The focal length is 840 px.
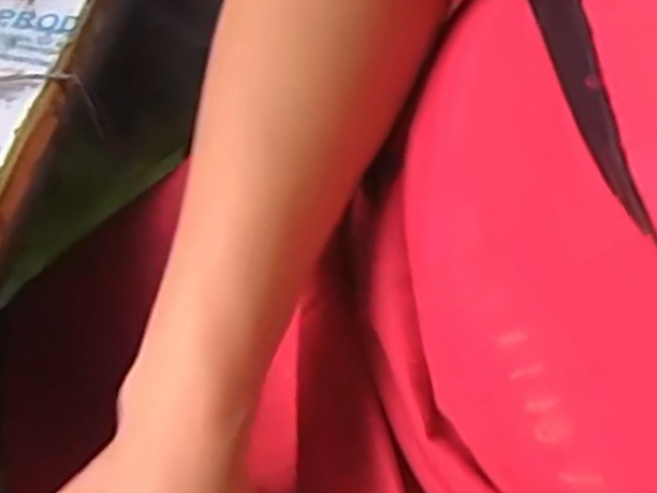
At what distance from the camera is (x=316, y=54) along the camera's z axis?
1.002 ft

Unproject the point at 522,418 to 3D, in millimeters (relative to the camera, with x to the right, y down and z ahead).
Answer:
(62, 55, 271)

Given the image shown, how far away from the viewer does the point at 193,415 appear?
29.2 centimetres

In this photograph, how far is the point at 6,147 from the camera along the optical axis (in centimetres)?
41.5

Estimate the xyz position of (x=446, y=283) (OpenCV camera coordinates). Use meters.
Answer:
(0.040, 0.013, 0.291)

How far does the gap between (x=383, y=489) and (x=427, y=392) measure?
0.05 m

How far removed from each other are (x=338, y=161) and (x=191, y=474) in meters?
0.13

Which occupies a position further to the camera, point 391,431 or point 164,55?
point 164,55

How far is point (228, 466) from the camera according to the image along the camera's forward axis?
29.0cm

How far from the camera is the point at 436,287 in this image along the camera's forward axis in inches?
11.65

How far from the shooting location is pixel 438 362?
0.30 metres

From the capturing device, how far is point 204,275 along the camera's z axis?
0.992 feet

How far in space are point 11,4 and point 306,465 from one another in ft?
1.03

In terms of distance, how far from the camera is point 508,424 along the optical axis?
0.28 m

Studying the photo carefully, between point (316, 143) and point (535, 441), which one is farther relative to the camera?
point (316, 143)

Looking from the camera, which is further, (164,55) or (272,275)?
(164,55)

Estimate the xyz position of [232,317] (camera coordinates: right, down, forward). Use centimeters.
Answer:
(-3.5, 2.6, 30.1)

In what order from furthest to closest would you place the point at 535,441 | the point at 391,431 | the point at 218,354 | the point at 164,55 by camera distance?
the point at 164,55, the point at 391,431, the point at 218,354, the point at 535,441

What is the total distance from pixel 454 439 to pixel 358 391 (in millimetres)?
56

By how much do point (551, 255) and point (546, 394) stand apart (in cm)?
4.6

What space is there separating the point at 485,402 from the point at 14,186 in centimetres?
26.1

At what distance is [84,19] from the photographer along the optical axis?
0.47 meters

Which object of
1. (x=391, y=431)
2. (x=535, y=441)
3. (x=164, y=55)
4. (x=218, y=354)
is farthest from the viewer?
(x=164, y=55)
